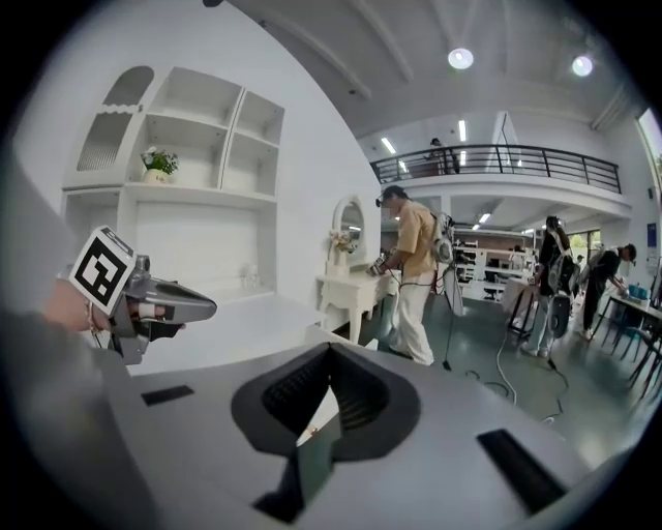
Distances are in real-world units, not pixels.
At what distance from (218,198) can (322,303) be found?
1.136 meters

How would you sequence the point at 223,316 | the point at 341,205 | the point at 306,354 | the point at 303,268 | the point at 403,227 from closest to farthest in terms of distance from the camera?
the point at 306,354, the point at 223,316, the point at 403,227, the point at 303,268, the point at 341,205

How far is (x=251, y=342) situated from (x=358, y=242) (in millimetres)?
1658

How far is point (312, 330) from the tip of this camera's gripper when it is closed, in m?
0.553

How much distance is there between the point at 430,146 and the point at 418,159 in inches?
41.99

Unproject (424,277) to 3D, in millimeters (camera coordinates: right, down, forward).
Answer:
(700, 88, 1110)

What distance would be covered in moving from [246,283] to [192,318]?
75.9 cm

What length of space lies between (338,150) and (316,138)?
13.78 inches

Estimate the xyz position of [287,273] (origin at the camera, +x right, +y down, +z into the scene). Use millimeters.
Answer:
(-357, 55, 1147)

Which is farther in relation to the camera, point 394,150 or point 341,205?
point 394,150

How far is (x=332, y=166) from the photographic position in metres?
1.404

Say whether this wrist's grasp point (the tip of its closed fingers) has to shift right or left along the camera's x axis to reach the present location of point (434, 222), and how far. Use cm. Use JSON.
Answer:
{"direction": "right", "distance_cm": 78.6}

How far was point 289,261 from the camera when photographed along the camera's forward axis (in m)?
1.153

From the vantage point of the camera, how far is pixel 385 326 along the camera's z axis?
2.120 m

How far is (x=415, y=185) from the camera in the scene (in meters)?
3.543

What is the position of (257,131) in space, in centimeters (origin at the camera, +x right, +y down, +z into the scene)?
(-51.9, -90.5, 79.1)

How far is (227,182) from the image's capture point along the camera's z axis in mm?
733

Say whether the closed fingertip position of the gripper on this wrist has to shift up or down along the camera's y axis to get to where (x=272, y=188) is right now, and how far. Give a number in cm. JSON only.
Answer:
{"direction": "up", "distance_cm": 47.6}

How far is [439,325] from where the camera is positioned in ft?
6.640

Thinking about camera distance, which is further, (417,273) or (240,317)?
(417,273)

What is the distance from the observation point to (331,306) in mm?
1555

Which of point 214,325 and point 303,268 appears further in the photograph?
point 303,268

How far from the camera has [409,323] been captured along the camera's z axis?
117.6cm

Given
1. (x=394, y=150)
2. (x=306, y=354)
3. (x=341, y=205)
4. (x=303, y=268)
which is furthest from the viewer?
(x=394, y=150)

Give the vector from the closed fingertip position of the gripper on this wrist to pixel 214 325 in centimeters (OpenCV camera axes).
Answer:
(-42.0, 15.8, 35.1)

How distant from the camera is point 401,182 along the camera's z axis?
12.404 feet

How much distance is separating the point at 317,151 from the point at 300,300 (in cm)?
133.3
